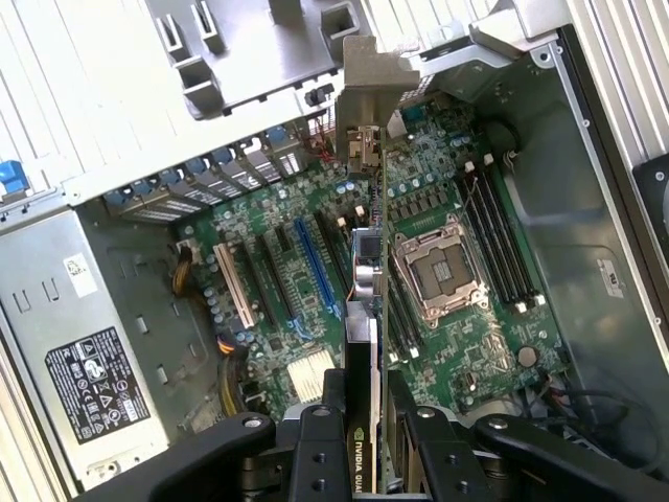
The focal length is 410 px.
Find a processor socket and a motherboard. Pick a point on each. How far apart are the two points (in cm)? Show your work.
Processor socket: pixel (437, 266), depth ≈ 41.2 cm
Motherboard: pixel (475, 337), depth ≈ 41.6 cm
Gap in the image plane ≈ 8.2 cm
Depth gap = 41.6 - 41.2 = 0.4 cm
Total distance = √(gap in the image plane² + depth gap²) = √(8.2² + 0.4²) = 8.2 cm
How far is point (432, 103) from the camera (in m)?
0.401
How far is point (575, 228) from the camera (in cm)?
32.6
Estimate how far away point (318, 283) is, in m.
0.405
